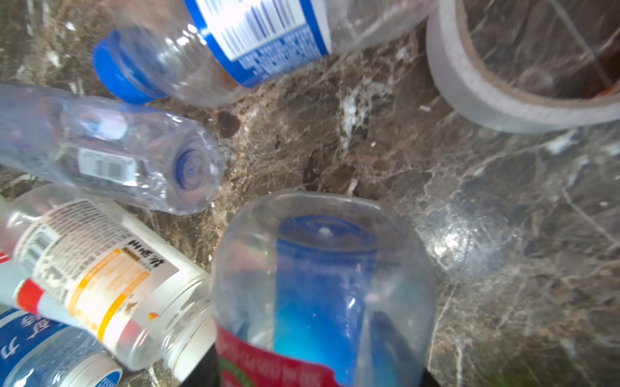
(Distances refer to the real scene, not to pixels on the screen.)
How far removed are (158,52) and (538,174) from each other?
17.7 centimetres

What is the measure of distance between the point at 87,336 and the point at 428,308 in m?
0.26

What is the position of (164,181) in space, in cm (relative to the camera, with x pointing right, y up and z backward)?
(-6.6, 0.9, -10.1)

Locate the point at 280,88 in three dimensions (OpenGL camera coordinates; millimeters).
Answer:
(-16, 62, -129)

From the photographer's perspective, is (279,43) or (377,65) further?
(377,65)

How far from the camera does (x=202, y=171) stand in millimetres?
119

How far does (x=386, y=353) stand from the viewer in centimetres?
6.9

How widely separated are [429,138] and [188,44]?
11.6cm

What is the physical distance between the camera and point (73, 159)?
0.347 ft

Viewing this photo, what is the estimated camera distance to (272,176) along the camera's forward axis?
0.14m

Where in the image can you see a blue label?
(322,268)

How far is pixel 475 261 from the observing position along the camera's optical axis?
0.11 m

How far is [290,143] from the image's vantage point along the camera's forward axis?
132mm

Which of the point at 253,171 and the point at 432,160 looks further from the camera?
the point at 253,171

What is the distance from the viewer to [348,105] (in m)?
0.12

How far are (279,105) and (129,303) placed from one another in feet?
0.43

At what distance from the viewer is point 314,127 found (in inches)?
4.97

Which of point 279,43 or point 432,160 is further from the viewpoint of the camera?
point 432,160
